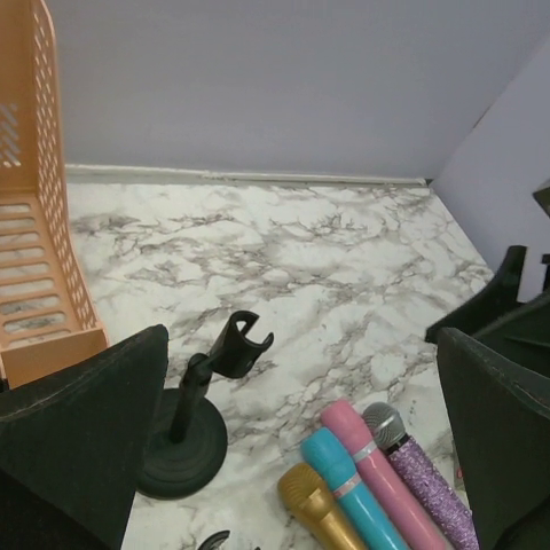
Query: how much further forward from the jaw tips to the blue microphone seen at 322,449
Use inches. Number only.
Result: 3.6
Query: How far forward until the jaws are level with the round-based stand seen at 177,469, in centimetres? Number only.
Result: 5.8
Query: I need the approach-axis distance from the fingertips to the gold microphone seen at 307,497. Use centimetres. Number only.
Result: 4.0
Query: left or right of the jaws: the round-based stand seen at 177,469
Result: left
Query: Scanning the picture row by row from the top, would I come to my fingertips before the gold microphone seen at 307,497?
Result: yes
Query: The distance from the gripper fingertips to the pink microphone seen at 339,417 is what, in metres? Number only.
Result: 0.402
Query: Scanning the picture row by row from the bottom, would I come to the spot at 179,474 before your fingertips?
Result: yes
